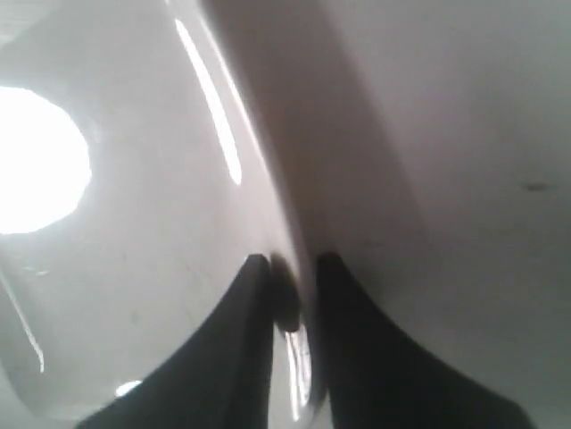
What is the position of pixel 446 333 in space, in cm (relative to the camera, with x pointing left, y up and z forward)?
(-4.0, -3.4, 10.8)

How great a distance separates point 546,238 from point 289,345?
74mm

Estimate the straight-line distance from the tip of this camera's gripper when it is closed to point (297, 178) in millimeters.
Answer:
37

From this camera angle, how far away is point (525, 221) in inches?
3.65

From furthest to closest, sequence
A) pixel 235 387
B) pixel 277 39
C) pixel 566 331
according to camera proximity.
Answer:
1. pixel 277 39
2. pixel 566 331
3. pixel 235 387

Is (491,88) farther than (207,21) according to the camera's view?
No

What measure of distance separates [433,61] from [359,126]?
23mm

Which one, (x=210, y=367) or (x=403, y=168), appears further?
(x=403, y=168)

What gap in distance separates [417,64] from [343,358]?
0.209ft

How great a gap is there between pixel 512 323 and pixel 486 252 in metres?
0.02

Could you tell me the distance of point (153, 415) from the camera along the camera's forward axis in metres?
0.06

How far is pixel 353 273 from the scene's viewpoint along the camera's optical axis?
0.389 ft

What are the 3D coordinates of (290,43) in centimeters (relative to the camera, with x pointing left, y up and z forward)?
(-0.2, 3.9, 11.3)

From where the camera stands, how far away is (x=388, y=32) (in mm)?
99

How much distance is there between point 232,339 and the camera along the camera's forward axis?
0.276ft

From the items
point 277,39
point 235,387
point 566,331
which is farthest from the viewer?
point 277,39

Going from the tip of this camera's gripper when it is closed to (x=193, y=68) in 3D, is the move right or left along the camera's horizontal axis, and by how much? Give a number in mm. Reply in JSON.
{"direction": "left", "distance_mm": 26}

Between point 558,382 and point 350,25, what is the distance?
0.301ft

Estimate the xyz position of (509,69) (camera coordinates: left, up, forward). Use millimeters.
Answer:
(-45, 25, 89)

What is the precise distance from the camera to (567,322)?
9.2 cm

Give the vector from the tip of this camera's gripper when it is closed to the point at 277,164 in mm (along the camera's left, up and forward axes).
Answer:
(2, 41, 2)

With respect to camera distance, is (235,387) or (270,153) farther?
(270,153)

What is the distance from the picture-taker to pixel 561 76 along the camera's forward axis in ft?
0.28

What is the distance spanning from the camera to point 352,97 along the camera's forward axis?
4.26 inches

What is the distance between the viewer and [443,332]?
0.11 metres

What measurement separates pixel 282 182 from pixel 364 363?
2.39 inches
